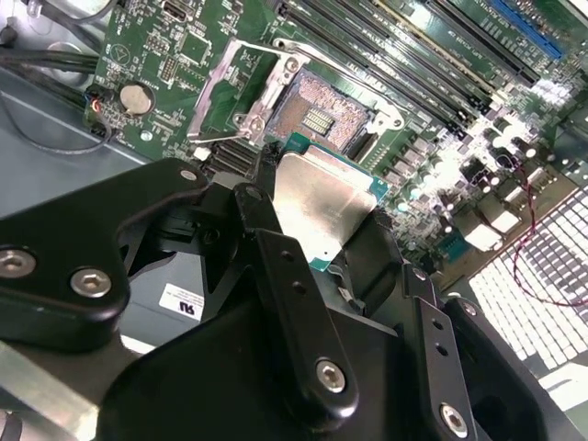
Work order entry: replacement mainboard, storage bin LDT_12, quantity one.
**Identify whichever of point (435, 31) and the cpu near (317, 193) lies farther from the camera.**
point (435, 31)

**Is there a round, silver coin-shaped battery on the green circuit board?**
Yes, there is a round silver coin-shaped battery on the board.

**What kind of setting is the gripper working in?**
Inside an opened computer case

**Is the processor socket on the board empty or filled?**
The processor socket is empty.

**Compute the norm of the vector from point (291, 102) to the cpu near (317, 193). [inches] Number only.**
4.7

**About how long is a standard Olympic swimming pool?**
50 metres

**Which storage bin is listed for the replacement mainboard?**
The replacement mainboard is listed in storage bin LDT_12.

